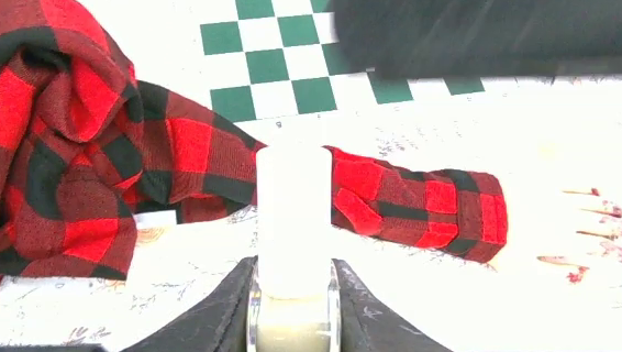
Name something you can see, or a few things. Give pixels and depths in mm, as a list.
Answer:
- white cap (293, 216): 96 mm

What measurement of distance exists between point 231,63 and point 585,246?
1.125 feet

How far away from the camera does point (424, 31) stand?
0.064m

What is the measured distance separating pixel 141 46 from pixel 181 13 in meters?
0.053

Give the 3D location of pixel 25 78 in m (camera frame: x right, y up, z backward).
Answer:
(-0.160, 0.054, -0.264)

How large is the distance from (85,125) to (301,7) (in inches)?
10.79

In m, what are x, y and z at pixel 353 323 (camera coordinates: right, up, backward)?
(0.009, -0.030, -0.093)

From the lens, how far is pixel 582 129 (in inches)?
18.22

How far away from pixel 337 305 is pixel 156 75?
1.228 ft

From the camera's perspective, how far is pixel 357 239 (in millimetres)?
387

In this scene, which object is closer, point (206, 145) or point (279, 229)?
point (279, 229)

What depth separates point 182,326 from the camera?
8.9 cm

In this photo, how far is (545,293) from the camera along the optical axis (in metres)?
0.389

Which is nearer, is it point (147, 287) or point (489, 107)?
point (147, 287)

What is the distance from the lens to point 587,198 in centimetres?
39.9

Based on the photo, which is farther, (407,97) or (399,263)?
(407,97)

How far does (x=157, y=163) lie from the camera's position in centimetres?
35.4

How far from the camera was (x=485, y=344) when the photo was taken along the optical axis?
346 millimetres
